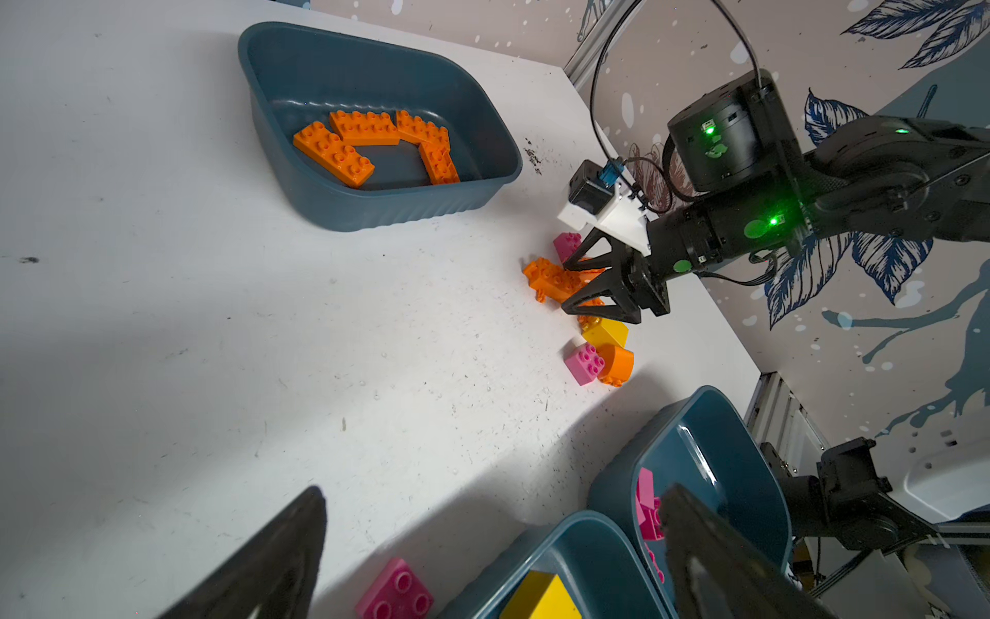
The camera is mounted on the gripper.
If the column index for the pink lego near (397, 596) were accidentally copied from the pink brick near (565, 243), would it be too large or too small, with columns numbered left to right?
too large
Suppose you skip the orange brick near (314, 140) except when it is nearer the camera than the pink lego near (397, 596). Do you skip the orange brick near (314, 140)?
yes
Measuring sideways from the orange brick near (314, 140), which edge of the frame, left or right, could a ruler reach in the shortest distance?
left
Is it wrong to say that the pink brick near (565, 243) sits right of the pink lego near (397, 596) from the camera's point of view?
no
If the pink brick near (565, 243) were put where the pink lego near (397, 596) is and the pink lego near (397, 596) where the pink brick near (565, 243) is, would the pink lego near (397, 596) be moving away from the camera?
yes
Starting from the middle of the photo, should the arm slide left or right to avoid the orange brick near (314, 140)?
right
